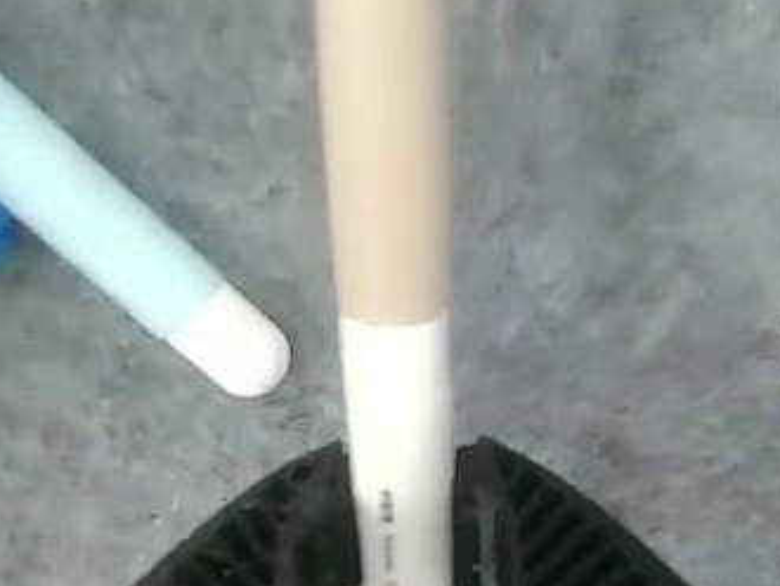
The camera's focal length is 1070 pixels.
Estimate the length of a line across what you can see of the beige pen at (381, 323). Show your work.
Physical size ~ 1.2 cm
Edges: (338, 325), (447, 322)
Size in the image = sqrt((447 - 338)**2 + (325 - 322)**2) = 109 px
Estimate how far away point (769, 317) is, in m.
0.15
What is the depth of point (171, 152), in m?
0.14
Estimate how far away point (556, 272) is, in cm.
14.6
